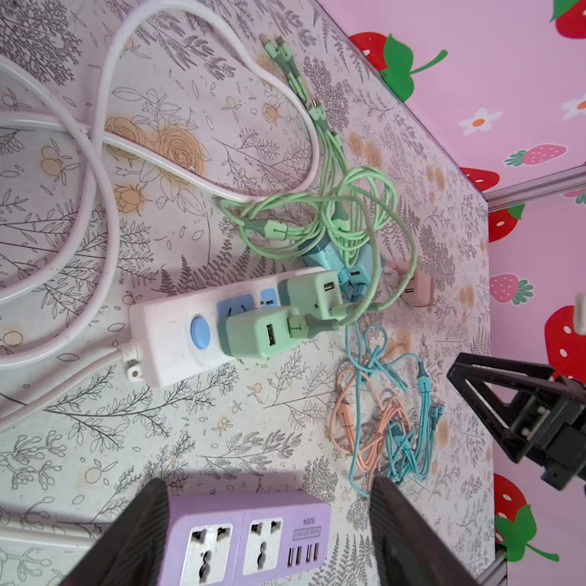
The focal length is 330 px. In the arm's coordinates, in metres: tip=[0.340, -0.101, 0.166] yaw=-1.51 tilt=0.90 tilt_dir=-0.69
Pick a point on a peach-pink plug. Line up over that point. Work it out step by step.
Peach-pink plug: at (417, 289)
Where the gripper would land: (118, 416)
Offset right in the image ≈ 0.360 m
Offset up in the image ≈ 0.114 m
Image right, in the arm's axes = (cos(yaw), sin(yaw)) = (cos(-1.51), sin(-1.51)) = (0.061, -0.998)
Image up, in the arm's axes = (-sin(yaw), cos(yaw)) = (0.998, 0.061)
Move = offset right * image right + offset up * image up = 0.360 * (0.061, -0.998) + 0.114 * (0.998, 0.061) = (0.136, -0.352) m
Target = tip + move = (0.340, -0.101) + (0.136, -0.352) = (0.476, -0.453) m
Distance to move = sqrt(0.136^2 + (-0.352)^2) = 0.377 m
Lined up already (within 0.02 m)? 0.377 >= 0.02, so no
